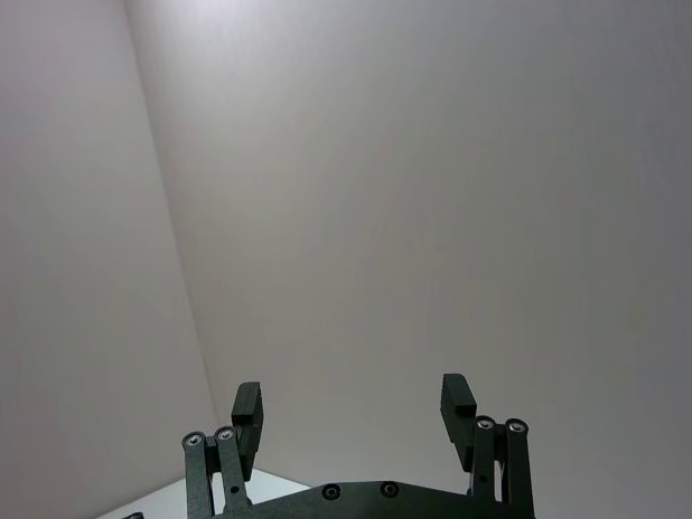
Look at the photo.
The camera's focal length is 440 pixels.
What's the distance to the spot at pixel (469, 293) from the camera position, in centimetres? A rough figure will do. 42 centimetres
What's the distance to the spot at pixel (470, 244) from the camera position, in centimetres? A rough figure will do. 41 centimetres
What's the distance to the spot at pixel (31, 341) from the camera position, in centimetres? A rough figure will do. 70 centimetres
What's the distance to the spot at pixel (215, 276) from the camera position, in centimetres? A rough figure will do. 84 centimetres
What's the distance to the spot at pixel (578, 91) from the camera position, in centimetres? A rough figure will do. 32 centimetres
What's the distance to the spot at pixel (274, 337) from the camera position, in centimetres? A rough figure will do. 71 centimetres
